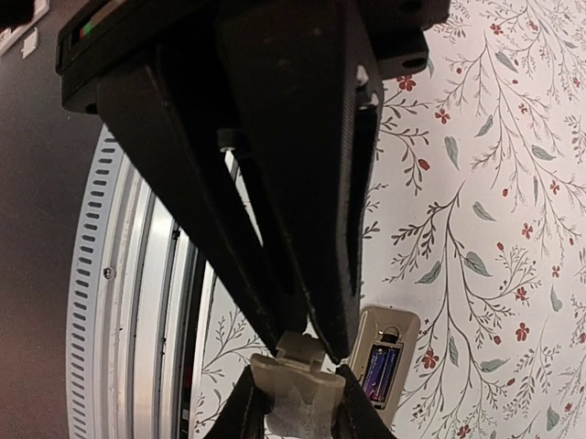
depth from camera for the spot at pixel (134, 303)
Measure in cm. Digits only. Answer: 24.4
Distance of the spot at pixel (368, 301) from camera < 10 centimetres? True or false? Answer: false
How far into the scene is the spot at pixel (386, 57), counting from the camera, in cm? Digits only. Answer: 7.6
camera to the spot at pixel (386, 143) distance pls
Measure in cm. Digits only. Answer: 25.2
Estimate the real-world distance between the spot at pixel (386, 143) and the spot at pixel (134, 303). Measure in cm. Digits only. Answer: 25.9
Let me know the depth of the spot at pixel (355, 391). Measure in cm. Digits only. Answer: 6.7
